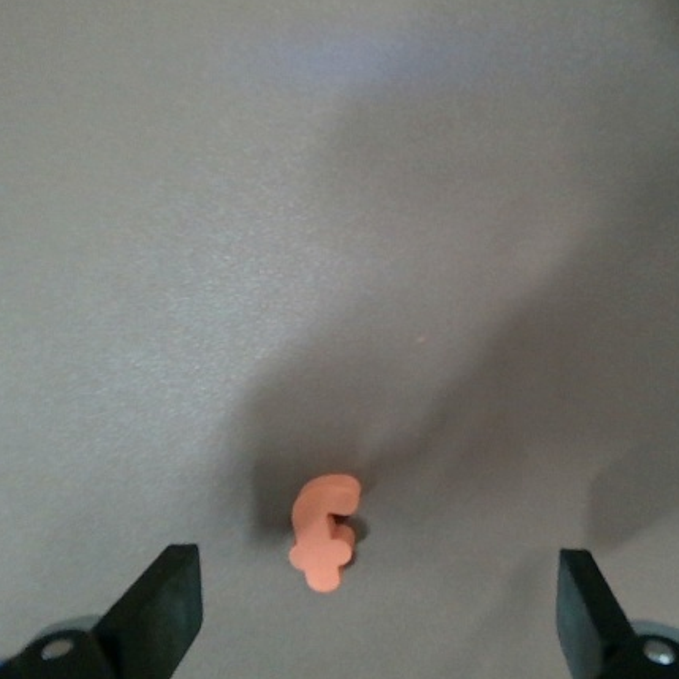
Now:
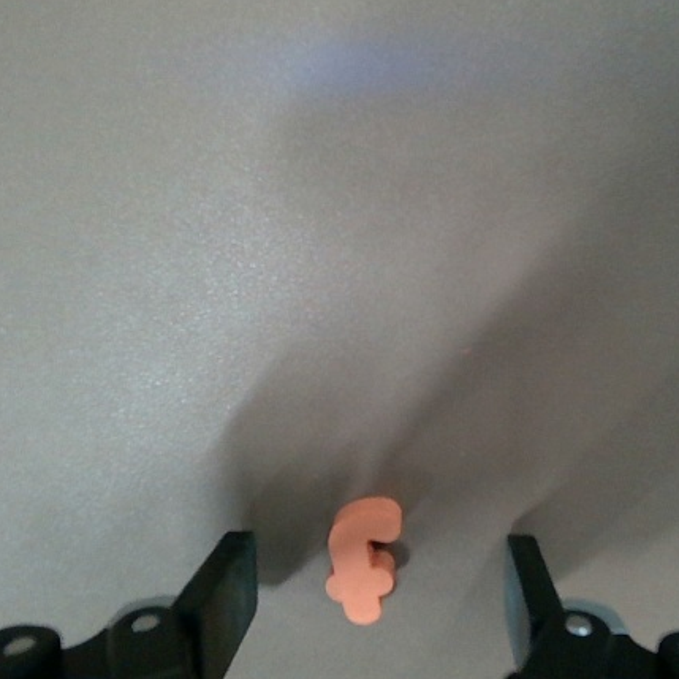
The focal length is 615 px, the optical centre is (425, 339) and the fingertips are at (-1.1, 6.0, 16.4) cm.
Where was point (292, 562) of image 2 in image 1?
[261, 534]
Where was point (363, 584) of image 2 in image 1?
[323, 555]
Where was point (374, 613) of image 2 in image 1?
[334, 582]
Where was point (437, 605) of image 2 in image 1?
[395, 576]
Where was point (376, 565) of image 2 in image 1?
[335, 537]
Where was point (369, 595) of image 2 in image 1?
[329, 565]
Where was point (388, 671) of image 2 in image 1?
[348, 639]
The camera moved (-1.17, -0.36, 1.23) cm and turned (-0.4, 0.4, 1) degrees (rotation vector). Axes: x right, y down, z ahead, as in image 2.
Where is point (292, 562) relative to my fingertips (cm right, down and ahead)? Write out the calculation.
In image 1: (261, 534)
Lens distortion: small
Without the rotation = (261, 534) rotated by (0.4, -0.4, -1) degrees = (260, 533)
Shift in x = 260 - 292 = -32 px
Pixels from centre = 260 - 425 = -165 px
Depth = (focal length * move right - pixels from centre * move ahead) / shift = (615 * (-1.17) - (-165) * 1.23) / (-32) = (-719.55 - (-202.95)) / (-32) = -516.6 / (-32) = 16.1 cm
Right of the camera = (x - centre x) * depth / focal length = (292 - 425) * 16.1 / 615 = -3.5 cm
Down from the camera = (y - centre y) * depth / focal length = (562 - 339) * 16.1 / 615 = 5.8 cm
Offset = (right, down, depth) - fingertips = (-3.5, 5.8, 16.1) - (-1.1, 6.0, 16.4) = (-2.4, -0.2, -0.3) cm
Is that point where the fingertips would close? maybe
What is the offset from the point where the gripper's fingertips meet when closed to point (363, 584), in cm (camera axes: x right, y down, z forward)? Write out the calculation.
In image 1: (323, 555)
Lens distortion: small
Without the rotation = (323, 555) rotated by (0.4, -0.4, -1) degrees = (323, 552)
Shift in x = 323 - 363 = -40 px
Pixels from centre = 323 - 425 = -102 px
Depth = (focal length * move right - pixels from centre * move ahead) / shift = (615 * (-1.17) - (-102) * 1.23) / (-40) = (-719.55 - (-125.46)) / (-40) = -594.09 / (-40) = 14.9 cm
Right of the camera = (x - centre x) * depth / focal length = (363 - 425) * 14.9 / 615 = -1.5 cm
Down from the camera = (y - centre y) * depth / focal length = (584 - 339) * 14.9 / 615 = 5.9 cm
Offset = (right, down, depth) - fingertips = (-1.5, 5.9, 14.9) - (-1.1, 6.0, 16.4) = (-0.4, -0.1, -1.5) cm
Is that point where the fingertips would close? yes
